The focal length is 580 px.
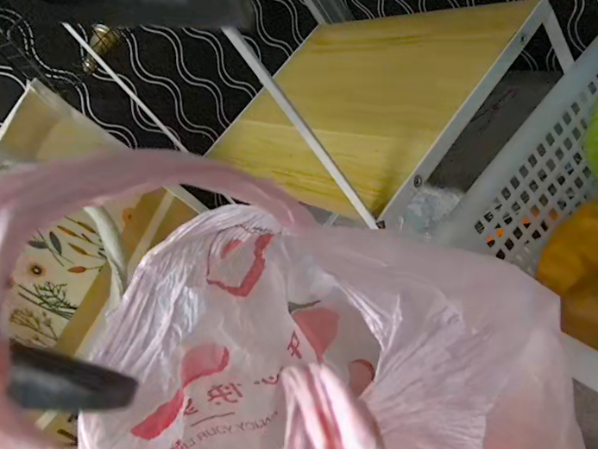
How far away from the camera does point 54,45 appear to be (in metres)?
0.69

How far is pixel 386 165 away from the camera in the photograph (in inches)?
14.89

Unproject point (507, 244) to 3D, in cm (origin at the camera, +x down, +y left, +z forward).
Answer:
(1.4, -15.3, 40.8)

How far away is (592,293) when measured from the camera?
0.33 m

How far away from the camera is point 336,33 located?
0.59m

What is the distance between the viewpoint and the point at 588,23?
1.875 ft

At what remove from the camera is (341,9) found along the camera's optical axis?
84.8 centimetres

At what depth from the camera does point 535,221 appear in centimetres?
40.9

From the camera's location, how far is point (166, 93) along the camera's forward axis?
76.6 cm

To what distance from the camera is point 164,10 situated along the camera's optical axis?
0.435 feet
